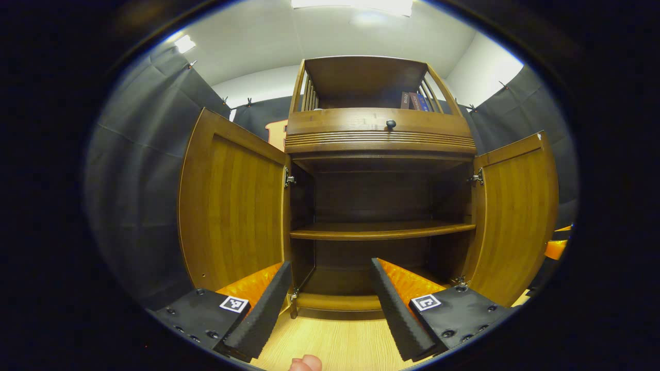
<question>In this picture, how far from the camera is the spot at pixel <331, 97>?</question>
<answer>I'd estimate 82.1 cm.</answer>
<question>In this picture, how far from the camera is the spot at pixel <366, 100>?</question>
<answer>I'd estimate 80.1 cm.</answer>
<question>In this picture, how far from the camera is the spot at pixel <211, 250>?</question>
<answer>I'd estimate 17.2 cm.</answer>
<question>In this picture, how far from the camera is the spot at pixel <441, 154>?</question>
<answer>I'd estimate 36.7 cm.</answer>
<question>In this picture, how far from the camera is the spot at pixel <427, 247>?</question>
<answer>I'd estimate 68.7 cm.</answer>
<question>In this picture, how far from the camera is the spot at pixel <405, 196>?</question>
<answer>I'd estimate 70.6 cm.</answer>
